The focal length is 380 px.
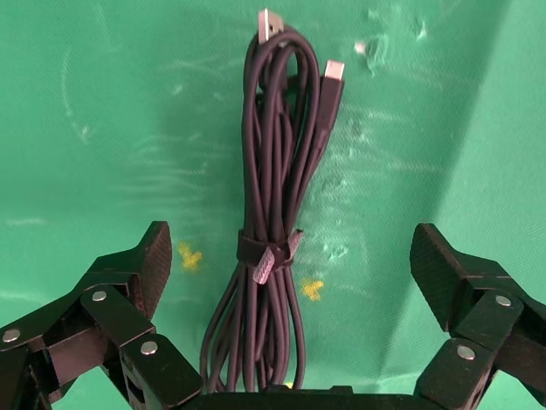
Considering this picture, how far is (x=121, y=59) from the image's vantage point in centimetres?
17.1

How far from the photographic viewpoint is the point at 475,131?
0.177 meters

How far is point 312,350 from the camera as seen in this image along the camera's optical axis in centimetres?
20.2

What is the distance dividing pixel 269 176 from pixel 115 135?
0.079m

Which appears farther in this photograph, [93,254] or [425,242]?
[93,254]

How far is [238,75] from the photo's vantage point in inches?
6.79

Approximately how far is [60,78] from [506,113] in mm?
205

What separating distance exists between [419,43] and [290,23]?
0.058 metres

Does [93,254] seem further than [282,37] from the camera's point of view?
Yes

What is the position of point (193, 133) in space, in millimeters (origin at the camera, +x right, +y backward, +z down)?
(-37, -178, -33)

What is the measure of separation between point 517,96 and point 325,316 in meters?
0.139

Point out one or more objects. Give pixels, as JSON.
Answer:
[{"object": "data cable", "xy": [276, 215]}]

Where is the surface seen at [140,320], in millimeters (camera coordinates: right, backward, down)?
(-33, -94, 29)

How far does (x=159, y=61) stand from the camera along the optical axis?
171mm

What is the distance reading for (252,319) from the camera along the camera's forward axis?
0.557ft

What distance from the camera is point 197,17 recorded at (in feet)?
0.549

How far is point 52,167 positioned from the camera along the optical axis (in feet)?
0.595
